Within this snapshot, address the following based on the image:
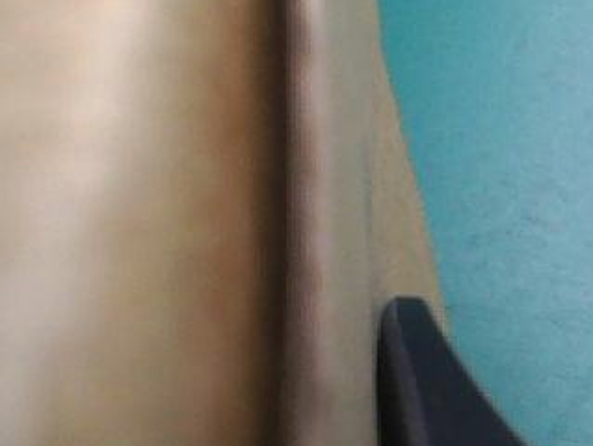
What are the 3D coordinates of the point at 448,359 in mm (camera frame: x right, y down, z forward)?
(17, 15, 103)

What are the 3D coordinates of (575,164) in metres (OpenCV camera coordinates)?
(0.070, -0.015, 0.227)

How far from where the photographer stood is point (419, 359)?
0.336 feet

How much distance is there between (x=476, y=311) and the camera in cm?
22.2

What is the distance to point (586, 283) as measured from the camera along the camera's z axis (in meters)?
0.217

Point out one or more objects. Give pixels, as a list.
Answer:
- board (26, 99)

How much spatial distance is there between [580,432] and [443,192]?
0.214 feet

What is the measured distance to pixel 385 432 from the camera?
0.101 m

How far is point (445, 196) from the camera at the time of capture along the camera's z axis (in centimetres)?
23.3

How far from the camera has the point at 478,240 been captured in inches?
8.94

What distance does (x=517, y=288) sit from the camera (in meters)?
0.221

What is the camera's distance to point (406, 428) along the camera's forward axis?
0.091 m

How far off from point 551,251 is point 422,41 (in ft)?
0.226
